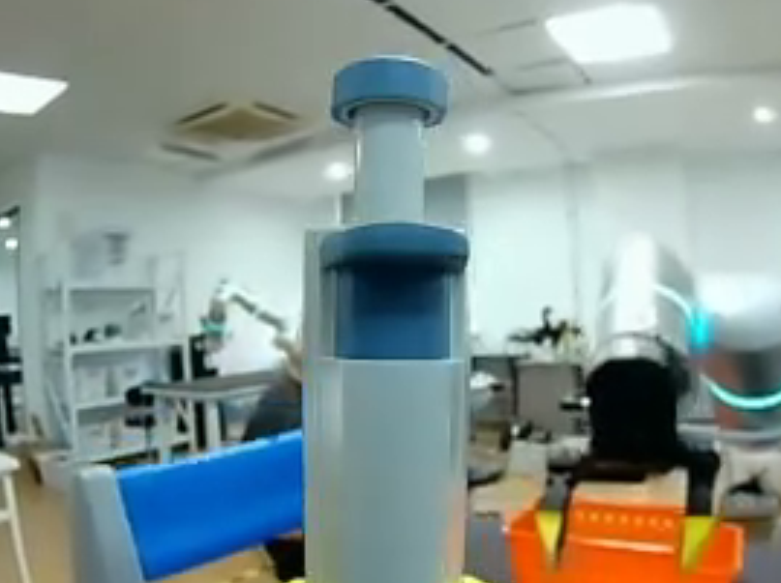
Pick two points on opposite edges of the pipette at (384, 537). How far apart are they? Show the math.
Real size ≈ 2.3 cm
Endpoints: (307, 536), (464, 539)
Apparent size = √((464 − 307)² + (539 − 536)²) = 157 px
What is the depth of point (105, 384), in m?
4.572
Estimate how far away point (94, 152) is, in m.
4.545
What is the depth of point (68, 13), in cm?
235.2
